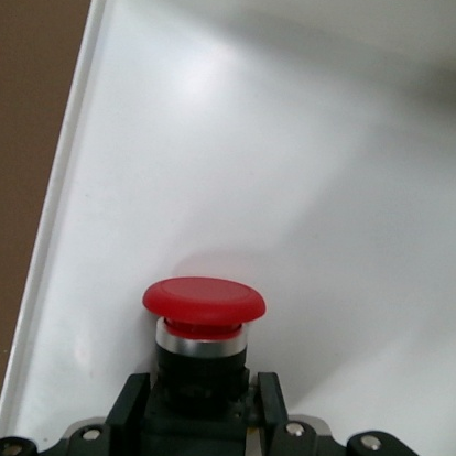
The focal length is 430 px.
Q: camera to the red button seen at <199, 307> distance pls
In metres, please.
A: The camera is 0.123 m from the red button seen at <199, 307>.
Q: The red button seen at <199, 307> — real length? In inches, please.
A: Roughly 1.4 in.
